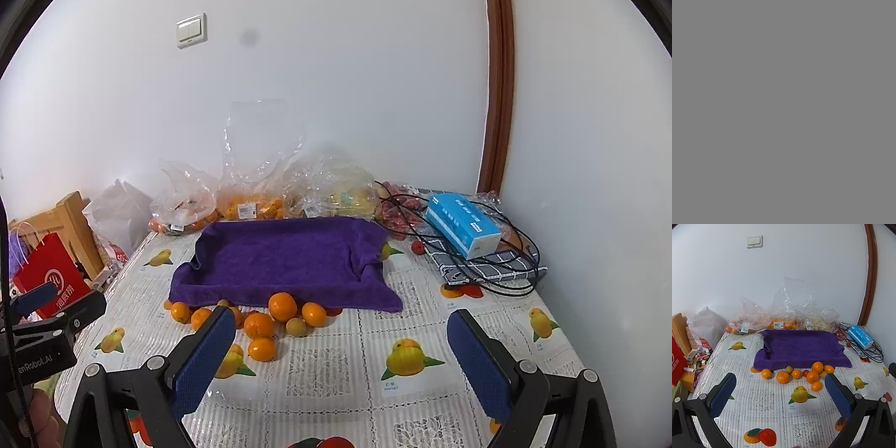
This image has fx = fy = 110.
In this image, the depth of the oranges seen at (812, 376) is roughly 30.2 centimetres.
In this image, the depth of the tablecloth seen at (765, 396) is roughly 27.0 centimetres.
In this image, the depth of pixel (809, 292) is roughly 48.6 centimetres.
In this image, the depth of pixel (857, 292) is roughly 59.2 centimetres.
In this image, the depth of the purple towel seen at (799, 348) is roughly 46.5 centimetres.
